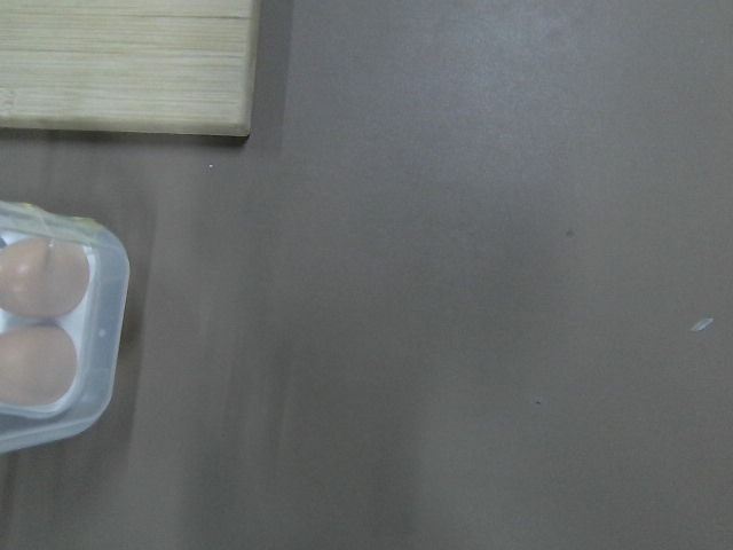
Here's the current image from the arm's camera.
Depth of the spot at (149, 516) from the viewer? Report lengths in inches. Approximately 11.9 in.
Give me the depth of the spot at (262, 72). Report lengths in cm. Looks like 31.8 cm.
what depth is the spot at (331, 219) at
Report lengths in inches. The camera is 12.2 in from the spot at (331, 219).
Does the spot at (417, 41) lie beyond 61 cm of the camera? no
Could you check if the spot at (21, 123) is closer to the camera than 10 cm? no
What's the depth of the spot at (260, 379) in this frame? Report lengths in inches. It's about 12.0 in away.
